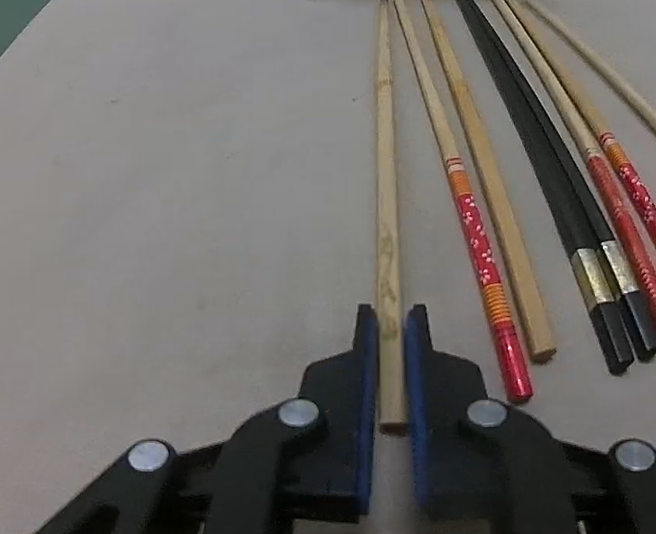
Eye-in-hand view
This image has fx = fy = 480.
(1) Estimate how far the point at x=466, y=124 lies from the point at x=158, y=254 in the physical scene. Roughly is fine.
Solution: 12 centimetres or so.
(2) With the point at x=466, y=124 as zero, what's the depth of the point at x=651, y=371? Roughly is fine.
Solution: Looks like -6 centimetres.
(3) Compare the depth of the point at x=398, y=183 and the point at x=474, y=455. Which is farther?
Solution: The point at x=398, y=183.
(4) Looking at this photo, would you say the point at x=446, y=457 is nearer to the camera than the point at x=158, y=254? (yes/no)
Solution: yes
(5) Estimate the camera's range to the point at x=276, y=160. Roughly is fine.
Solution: Around 18 centimetres.
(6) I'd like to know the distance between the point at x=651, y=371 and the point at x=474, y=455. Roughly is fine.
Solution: ~8 centimetres
